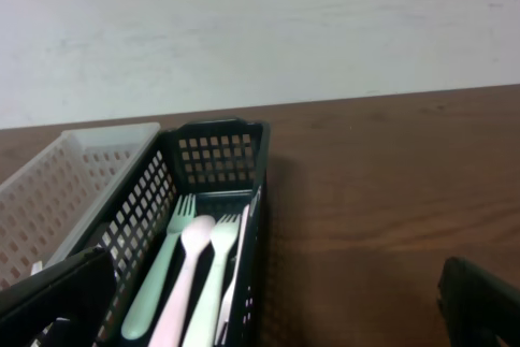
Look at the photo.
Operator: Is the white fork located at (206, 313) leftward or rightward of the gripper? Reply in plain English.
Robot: In the photo, the white fork located at (206, 313) is found to the left of the gripper.
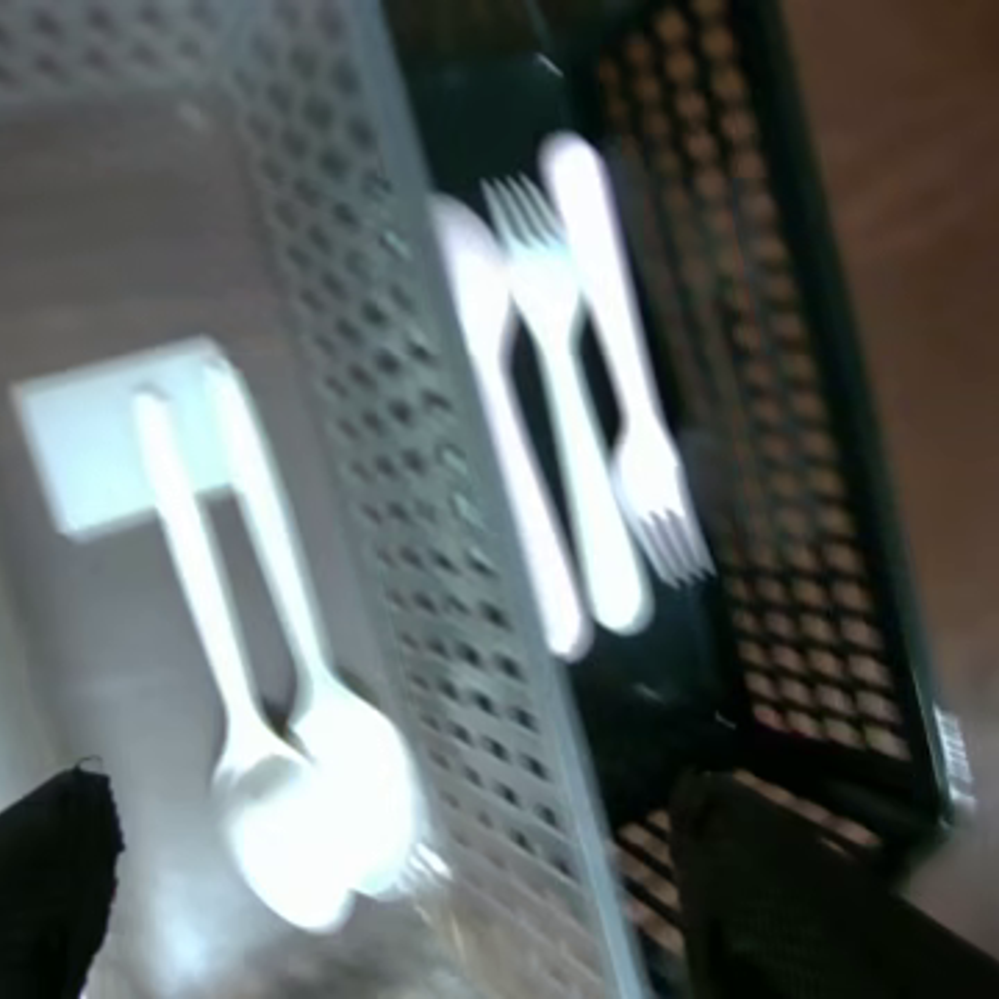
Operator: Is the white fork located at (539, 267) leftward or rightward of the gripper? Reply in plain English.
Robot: In the photo, the white fork located at (539, 267) is found to the right of the gripper.
